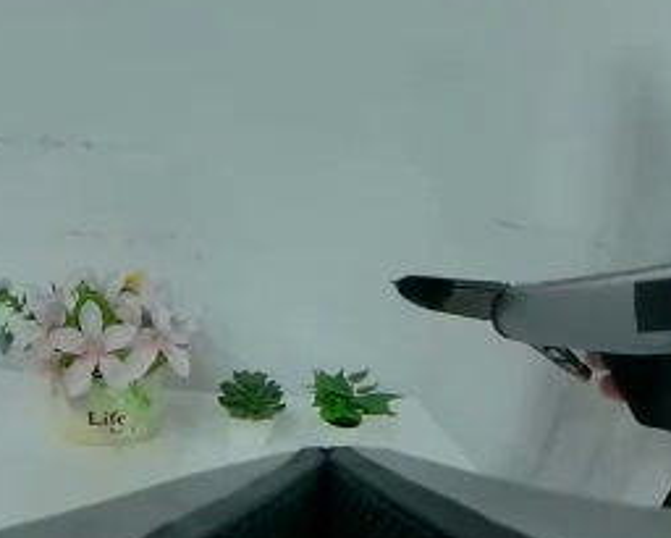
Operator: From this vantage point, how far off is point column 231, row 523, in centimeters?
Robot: 6.8 centimeters
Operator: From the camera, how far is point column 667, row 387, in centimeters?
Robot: 16.1 centimeters
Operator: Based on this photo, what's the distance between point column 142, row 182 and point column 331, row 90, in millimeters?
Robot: 293 millimeters
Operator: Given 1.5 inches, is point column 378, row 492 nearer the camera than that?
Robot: No
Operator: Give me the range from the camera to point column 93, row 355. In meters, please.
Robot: 0.295 meters
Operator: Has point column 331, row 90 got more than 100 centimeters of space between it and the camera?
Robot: No
